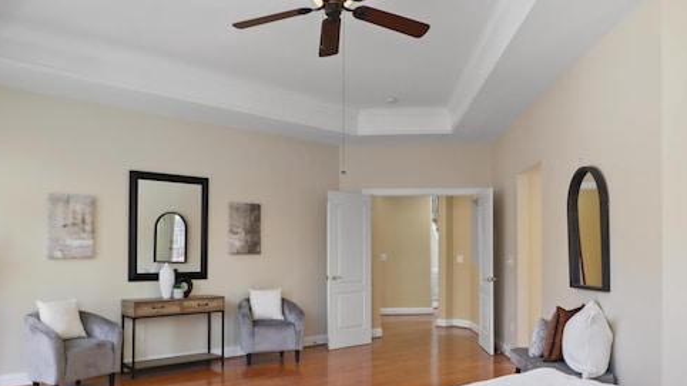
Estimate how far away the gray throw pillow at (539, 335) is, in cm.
411.7
